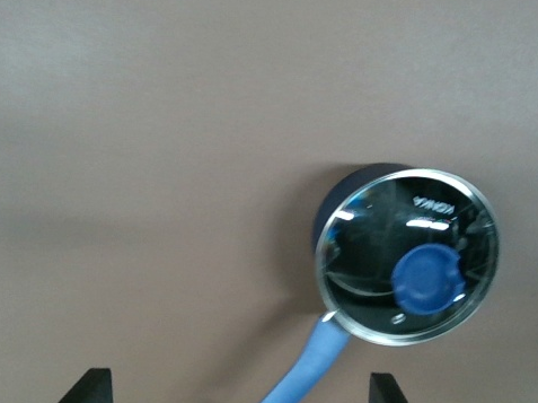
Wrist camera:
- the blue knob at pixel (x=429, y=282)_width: 0.056 m
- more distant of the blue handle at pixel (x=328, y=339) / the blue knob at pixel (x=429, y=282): the blue handle
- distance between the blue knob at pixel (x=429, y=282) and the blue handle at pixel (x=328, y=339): 0.116 m
